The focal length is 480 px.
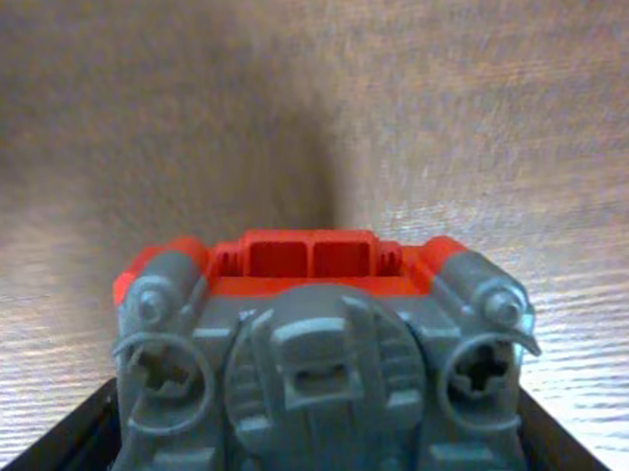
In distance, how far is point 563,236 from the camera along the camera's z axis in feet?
0.523

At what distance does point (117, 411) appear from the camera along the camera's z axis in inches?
2.94

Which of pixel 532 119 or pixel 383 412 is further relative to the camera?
pixel 532 119

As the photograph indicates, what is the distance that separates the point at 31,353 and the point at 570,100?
0.635ft

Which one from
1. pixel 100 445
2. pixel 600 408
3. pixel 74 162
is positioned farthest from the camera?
pixel 600 408

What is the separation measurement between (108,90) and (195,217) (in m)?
0.048

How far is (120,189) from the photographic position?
0.488 ft

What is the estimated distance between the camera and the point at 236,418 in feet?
0.236

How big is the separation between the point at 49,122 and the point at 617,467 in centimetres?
22.2

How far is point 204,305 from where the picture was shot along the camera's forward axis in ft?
0.256

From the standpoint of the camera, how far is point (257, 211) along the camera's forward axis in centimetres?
15.3

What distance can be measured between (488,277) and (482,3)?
109 millimetres

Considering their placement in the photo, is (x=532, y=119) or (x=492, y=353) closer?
(x=492, y=353)

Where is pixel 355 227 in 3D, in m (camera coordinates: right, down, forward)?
(0.013, -0.003, 0.155)

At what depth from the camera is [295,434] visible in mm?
73

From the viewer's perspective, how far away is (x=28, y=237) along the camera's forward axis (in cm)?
14.9

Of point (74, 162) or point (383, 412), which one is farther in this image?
point (74, 162)

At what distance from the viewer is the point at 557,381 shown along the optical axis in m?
0.166

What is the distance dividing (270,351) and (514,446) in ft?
0.119

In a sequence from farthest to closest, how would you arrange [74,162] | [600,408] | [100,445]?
1. [600,408]
2. [74,162]
3. [100,445]

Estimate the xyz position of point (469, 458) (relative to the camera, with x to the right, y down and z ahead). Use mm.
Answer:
(22, 32, 71)

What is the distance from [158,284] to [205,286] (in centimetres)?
1.1

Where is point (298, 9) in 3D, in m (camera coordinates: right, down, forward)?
(-0.005, -0.070, 0.145)
